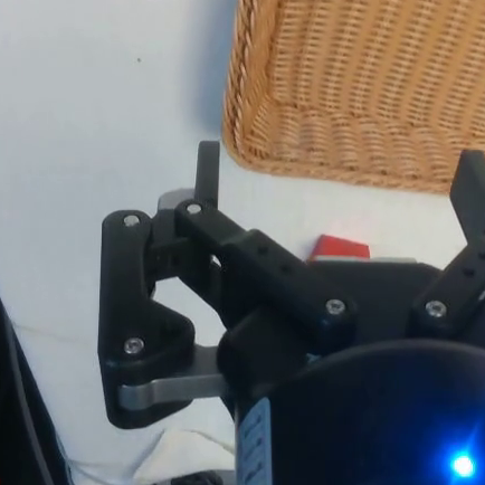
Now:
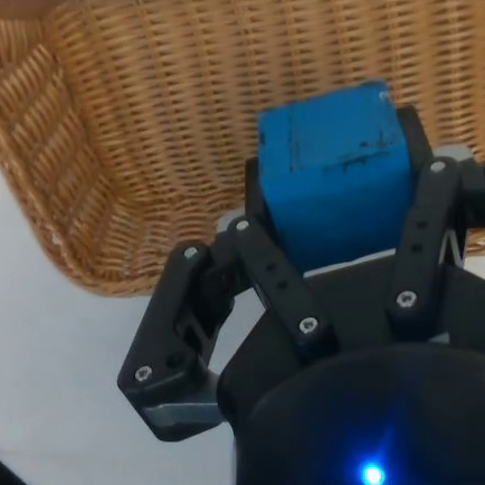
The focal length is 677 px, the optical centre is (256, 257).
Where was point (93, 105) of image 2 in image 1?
[288, 14]
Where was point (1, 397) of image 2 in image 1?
[39, 236]
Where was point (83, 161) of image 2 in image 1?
[264, 55]
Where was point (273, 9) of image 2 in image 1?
out of view
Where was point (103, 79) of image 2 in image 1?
out of view
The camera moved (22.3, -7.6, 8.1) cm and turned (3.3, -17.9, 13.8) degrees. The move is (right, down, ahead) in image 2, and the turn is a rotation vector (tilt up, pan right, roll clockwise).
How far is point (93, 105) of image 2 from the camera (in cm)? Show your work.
Same point in image 1: (288, 14)
Lens distortion: small
Without the rotation = (288, 14) rotated by (-3.3, 17.9, -13.8) degrees = (447, 19)
Disparity in x = 447 − 93 = 354 px
Pixels from centre = 447 − 256 = 191 px
Depth = (focal length × move right − pixels from centre × move ahead) / disparity = (677 × 22.3 − 191 × 8.1) / 354 = (15097.1 − 1547.1) / 354 = 13550 / 354 = 38.3 cm
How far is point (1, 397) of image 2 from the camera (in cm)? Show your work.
Same point in image 1: (39, 236)
Lens distortion: small
Without the rotation = (39, 236) rotated by (-3.3, 17.9, -13.8) degrees = (261, 300)
Disparity in x = 261 − 1 = 260 px
Pixels from centre = 261 − 256 = 5 px
Depth = (focal length × move right − pixels from centre × move ahead) / disparity = (677 × 22.3 − 5 × 8.1) / 260 = (15097.1 − 40.5) / 260 = 15056.6 / 260 = 57.9 cm
